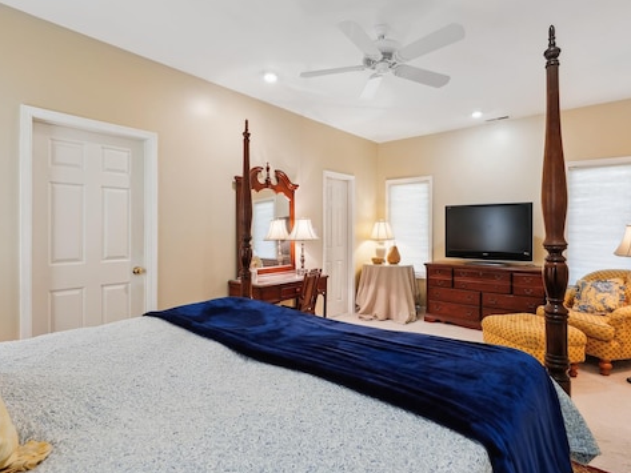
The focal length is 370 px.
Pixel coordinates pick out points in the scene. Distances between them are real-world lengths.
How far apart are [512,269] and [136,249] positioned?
3.97m

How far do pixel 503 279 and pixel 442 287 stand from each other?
805 mm

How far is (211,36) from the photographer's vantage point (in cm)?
286

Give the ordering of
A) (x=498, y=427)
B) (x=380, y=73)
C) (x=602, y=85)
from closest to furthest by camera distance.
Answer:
(x=498, y=427), (x=380, y=73), (x=602, y=85)

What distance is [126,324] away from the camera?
2158 millimetres

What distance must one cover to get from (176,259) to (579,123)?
4.64 meters

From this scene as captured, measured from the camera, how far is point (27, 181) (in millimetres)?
2661

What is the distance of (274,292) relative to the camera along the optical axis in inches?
152

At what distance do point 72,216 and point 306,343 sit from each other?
2.28 m

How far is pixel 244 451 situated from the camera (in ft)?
2.94

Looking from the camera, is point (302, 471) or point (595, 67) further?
point (595, 67)

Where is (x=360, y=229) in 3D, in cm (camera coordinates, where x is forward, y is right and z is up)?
(564, 71, 10)

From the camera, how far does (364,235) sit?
5.75 metres

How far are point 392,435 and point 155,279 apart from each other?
281cm

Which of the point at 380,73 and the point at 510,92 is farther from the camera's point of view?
the point at 510,92

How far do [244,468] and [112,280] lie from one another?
275cm

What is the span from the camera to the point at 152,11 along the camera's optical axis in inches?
101

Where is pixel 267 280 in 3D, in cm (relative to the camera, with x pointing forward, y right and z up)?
(400, -49, -46)

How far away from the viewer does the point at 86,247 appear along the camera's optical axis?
302cm

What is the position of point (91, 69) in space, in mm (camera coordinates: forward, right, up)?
(2959, -1680, 1264)

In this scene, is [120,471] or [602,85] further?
[602,85]

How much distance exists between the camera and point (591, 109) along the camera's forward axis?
4.06 metres

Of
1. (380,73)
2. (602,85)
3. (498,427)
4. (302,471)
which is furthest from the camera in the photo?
(602,85)
